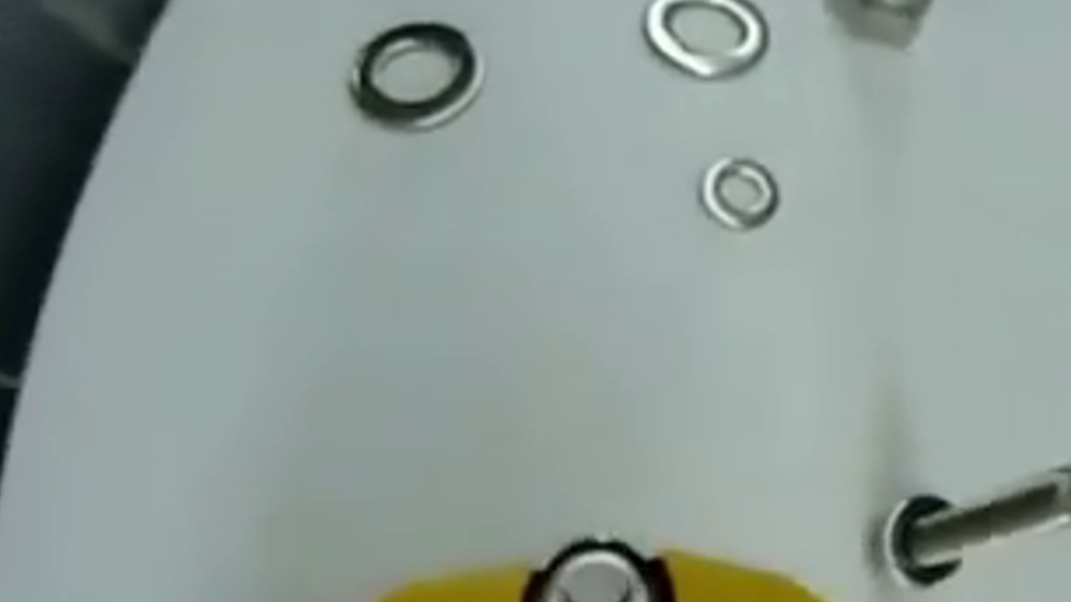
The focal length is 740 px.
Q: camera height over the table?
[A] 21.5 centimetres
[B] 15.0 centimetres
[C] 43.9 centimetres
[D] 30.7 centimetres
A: [B]
